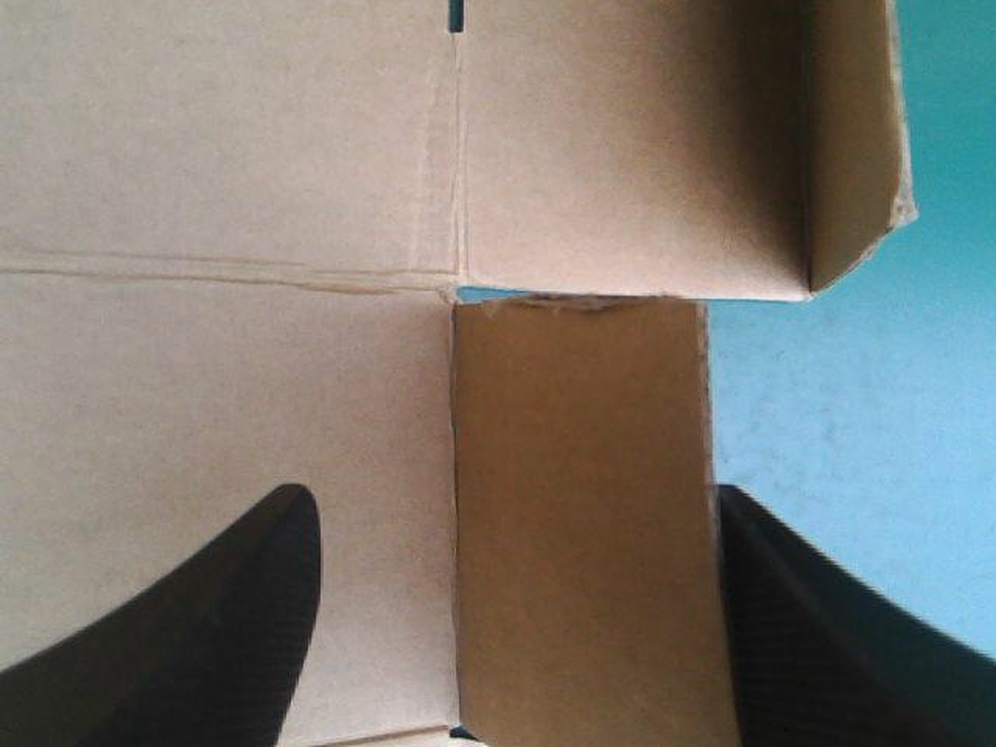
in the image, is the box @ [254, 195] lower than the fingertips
no
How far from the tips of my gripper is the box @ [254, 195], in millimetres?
95
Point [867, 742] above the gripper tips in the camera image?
no
